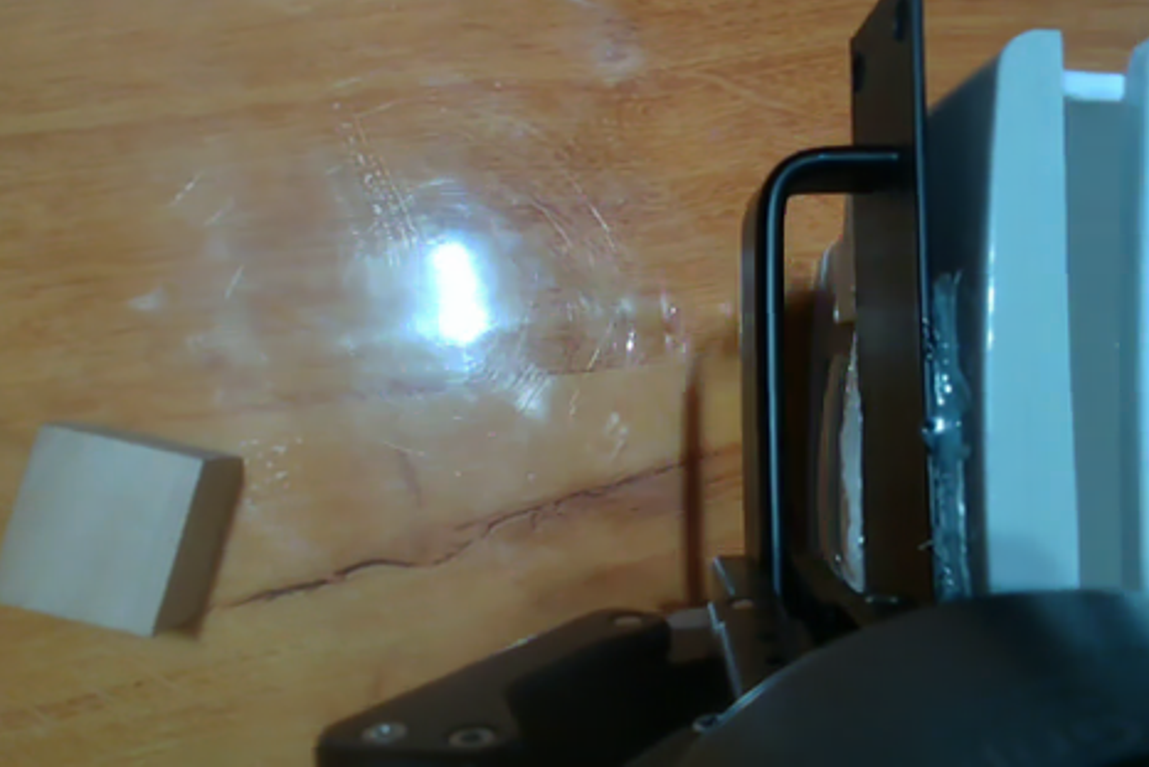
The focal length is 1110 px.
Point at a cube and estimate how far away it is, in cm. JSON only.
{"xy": [126, 499], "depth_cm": 30.8}
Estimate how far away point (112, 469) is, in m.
0.31
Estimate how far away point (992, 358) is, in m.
0.15
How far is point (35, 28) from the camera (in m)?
0.37
